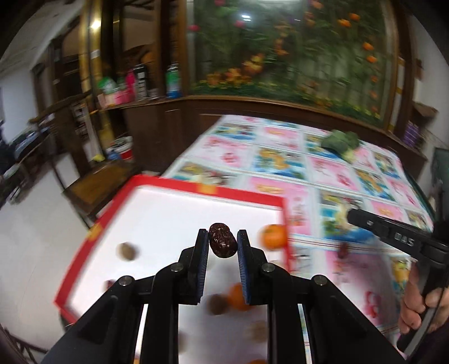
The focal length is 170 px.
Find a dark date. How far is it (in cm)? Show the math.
Position in the image: (222, 240)
Edge pixels: (213, 223), (230, 257)
Span in the image = sqrt((230 - 213)^2 + (257 - 223)^2) = 38 px
Real span: about 2.8 cm
Distance = focal length * real span / span in the image = 170 * 2.8 / 38 = 12.5 cm
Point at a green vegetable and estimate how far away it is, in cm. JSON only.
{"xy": [341, 142], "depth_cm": 41.6}
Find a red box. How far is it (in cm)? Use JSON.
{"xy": [241, 194], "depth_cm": 27.1}
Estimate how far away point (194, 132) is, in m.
1.48
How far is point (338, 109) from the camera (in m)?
1.04
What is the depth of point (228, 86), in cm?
120.0
